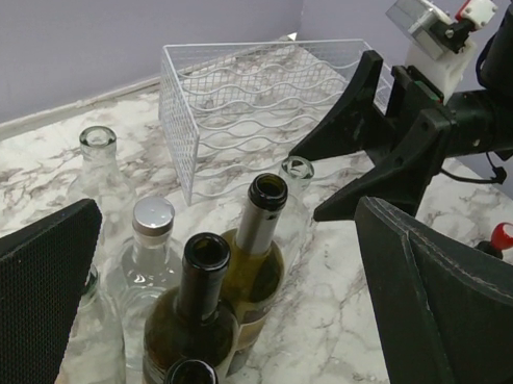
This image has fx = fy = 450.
**Question:** Compared to the bottle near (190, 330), is the silver cap near (154, 208) down or up on screen?
**Answer:** up

**Question:** Would translating the bottle in the image's +x direction increase its horizontal distance from the gripper?
**Answer:** nope

**Question:** So in this frame, is the gripper off to the left or the right of the silver cap near (154, 208)?
**Answer:** right

